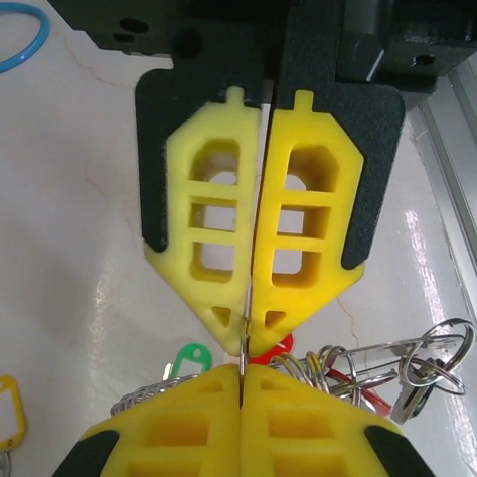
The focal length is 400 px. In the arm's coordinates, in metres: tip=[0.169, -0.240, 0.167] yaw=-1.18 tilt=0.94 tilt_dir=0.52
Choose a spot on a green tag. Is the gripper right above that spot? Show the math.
Green tag: pixel (188, 358)
Going straight down, the gripper lands at: (289, 419)
Gap right in the picture ~ -0.062 m
Gap up in the picture ~ 0.036 m
Picture right, in the arm's axes = (cos(yaw), sin(yaw)) = (cos(-1.18), sin(-1.18)) = (0.381, -0.925)
Picture up, in the arm's axes = (-sin(yaw), cos(yaw)) = (0.925, 0.381)
Move = gap right * picture right + gap up * picture up = -0.062 * (0.381, -0.925) + 0.036 * (0.925, 0.381) = (0.010, 0.071) m
Target = tip + move = (0.169, -0.240) + (0.010, 0.071) = (0.179, -0.169) m
Length of the move = sqrt(0.010**2 + 0.071**2) = 0.072 m
Lined up (within 0.02 m)? 0.072 >= 0.02, so no
